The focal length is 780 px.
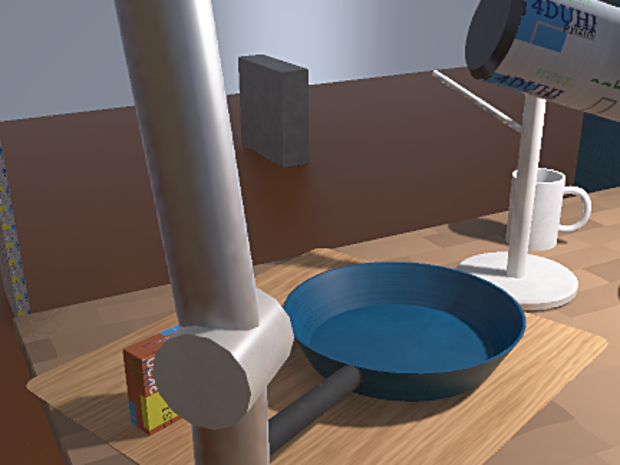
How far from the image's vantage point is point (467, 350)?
31.03 inches

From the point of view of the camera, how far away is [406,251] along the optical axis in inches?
40.85

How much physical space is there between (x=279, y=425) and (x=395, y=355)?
9.63 inches

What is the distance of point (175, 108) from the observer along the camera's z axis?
39.2 cm

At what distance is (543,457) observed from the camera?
0.638 meters

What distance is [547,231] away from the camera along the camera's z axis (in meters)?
1.031

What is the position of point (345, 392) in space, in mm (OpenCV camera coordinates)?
(29, 135, 652)

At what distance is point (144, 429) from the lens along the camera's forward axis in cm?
66.6

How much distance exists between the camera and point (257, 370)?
17.10 inches

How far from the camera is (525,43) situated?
0.381 meters

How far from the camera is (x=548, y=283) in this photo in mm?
911

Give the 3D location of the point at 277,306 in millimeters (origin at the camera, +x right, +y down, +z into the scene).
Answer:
(-20, 45, 476)

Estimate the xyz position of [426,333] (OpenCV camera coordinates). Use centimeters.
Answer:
(12.3, 10.7, 82.2)
